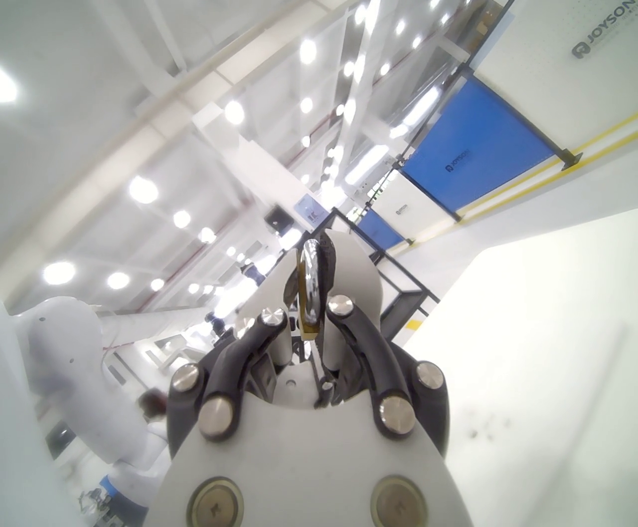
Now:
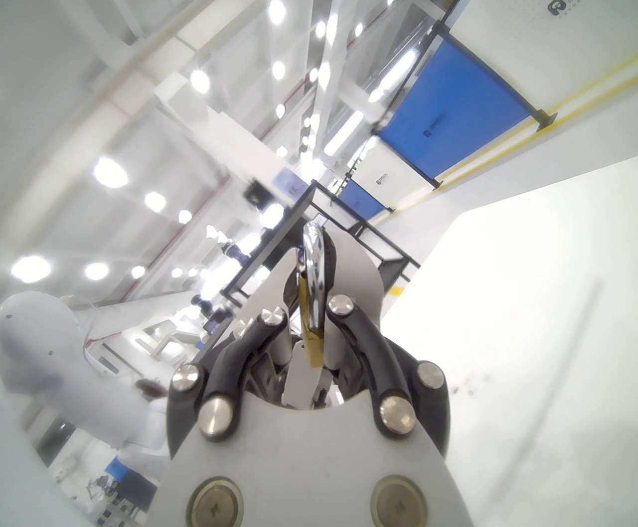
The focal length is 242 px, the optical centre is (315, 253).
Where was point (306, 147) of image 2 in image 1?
[327, 176]
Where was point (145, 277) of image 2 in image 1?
[163, 290]
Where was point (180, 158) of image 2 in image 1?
[209, 180]
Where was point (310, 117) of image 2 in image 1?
[333, 148]
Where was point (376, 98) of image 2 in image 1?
[398, 134]
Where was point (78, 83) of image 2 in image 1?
[123, 106]
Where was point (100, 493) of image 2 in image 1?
[93, 506]
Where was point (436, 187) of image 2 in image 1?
[458, 221]
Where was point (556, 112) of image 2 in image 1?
[581, 152]
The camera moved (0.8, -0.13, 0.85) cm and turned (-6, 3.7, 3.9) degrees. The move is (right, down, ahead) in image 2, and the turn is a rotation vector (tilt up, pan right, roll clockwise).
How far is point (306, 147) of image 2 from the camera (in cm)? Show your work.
Match in image 1: (327, 176)
Lens distortion: small
Corrected for the turn = (327, 176) rotated by (6, -3.7, -3.9) degrees = (305, 147)
Shift in x = 305 − 306 = -1 px, too small to triangulate
Depth by eye ≈ 555.1 cm
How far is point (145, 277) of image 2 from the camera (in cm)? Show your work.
Match in image 1: (163, 290)
Lens distortion: small
Corrected for the turn = (163, 290) rotated by (6, -3.7, -3.9) degrees = (145, 277)
Shift in x = 145 − 145 = 0 px, too small to triangulate
Depth by eye ≈ 475.6 cm
